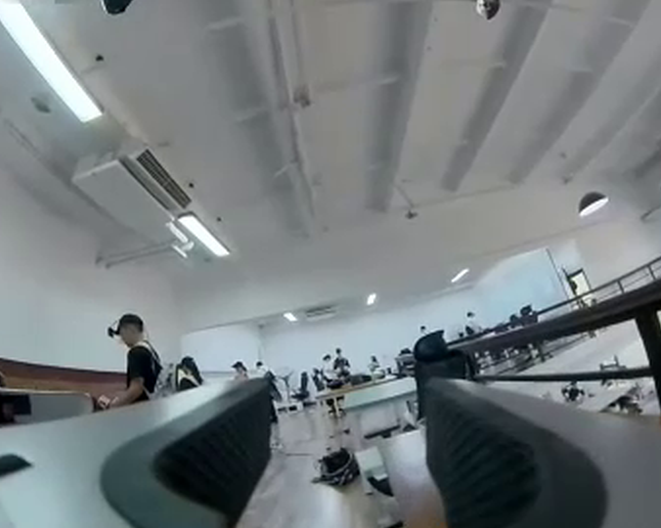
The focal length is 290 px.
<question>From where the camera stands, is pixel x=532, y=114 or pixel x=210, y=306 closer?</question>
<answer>pixel x=532, y=114</answer>
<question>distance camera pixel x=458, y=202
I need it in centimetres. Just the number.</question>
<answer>512</answer>
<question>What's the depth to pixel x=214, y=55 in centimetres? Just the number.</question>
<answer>198</answer>
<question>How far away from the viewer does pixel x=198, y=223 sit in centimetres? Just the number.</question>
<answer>310</answer>
